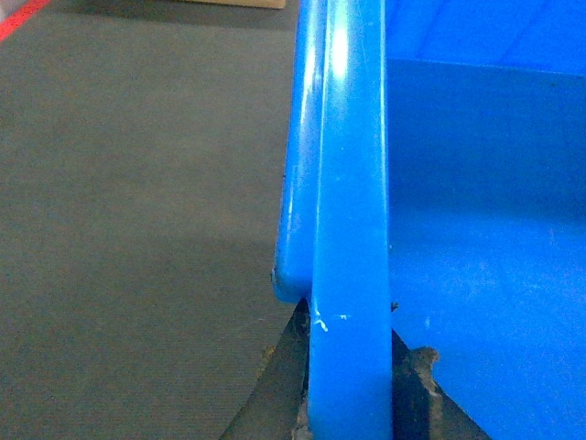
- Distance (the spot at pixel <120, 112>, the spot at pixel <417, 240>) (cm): 50.4
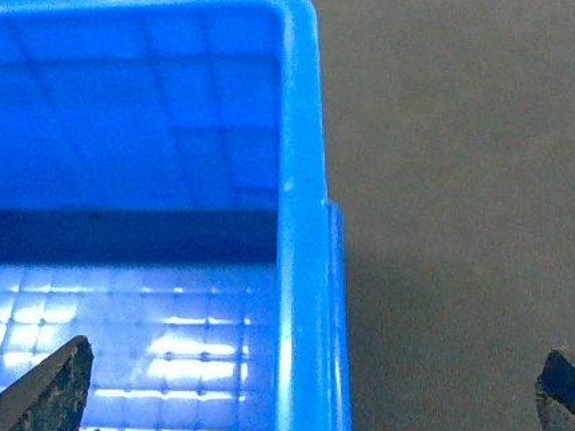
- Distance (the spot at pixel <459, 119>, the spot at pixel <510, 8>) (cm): 20.8
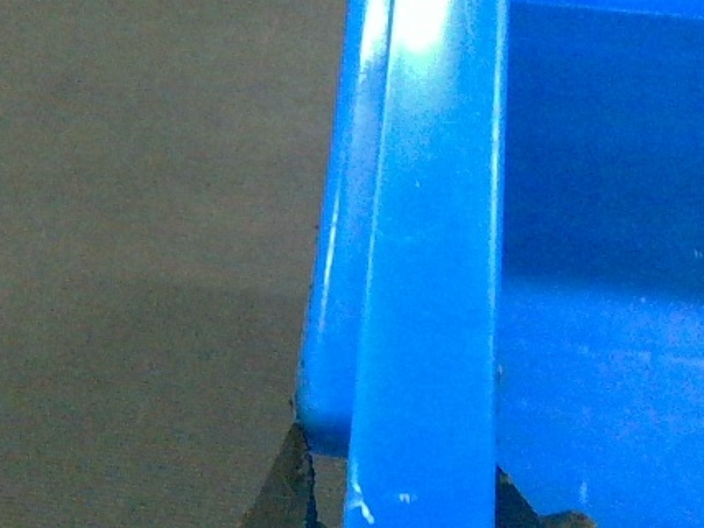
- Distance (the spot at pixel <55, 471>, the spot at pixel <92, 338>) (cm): 8.5
